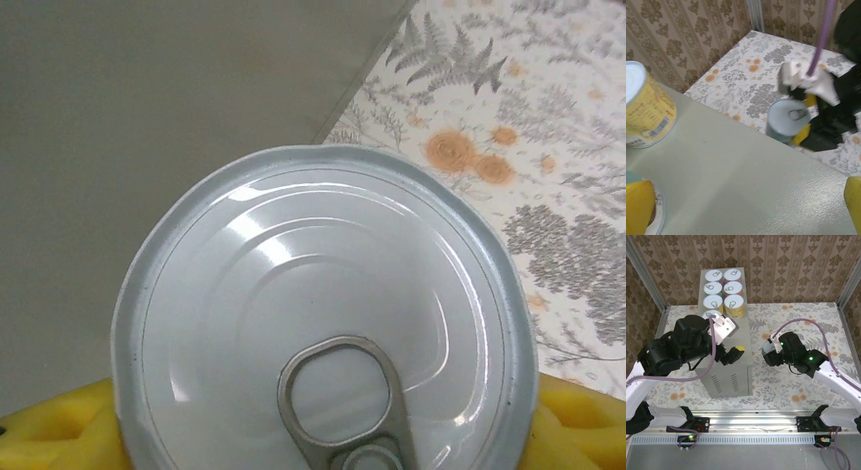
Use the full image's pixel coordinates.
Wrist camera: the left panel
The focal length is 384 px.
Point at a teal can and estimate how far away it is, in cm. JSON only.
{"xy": [323, 294], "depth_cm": 7.4}
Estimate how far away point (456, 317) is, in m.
0.073
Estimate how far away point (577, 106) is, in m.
0.367
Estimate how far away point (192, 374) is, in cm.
7.0
